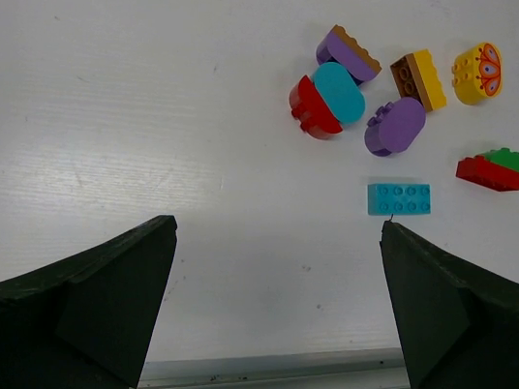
- Imagine arms parked at each side of the frame. Which arm, right or left, would need to stretch less to reach the red brick at pixel column 480, row 173?
A) left B) right
- B
- Counting pixel columns from the left edge, does the cyan rectangular studded brick at pixel column 399, row 197 come after the middle column?
A) yes B) no
- A
- Which way, rightward or leftward in the camera's view, must the cyan rectangular studded brick at pixel column 399, row 197 be slid to knock into the red brick at pixel column 480, row 173?
A) leftward B) rightward
- B
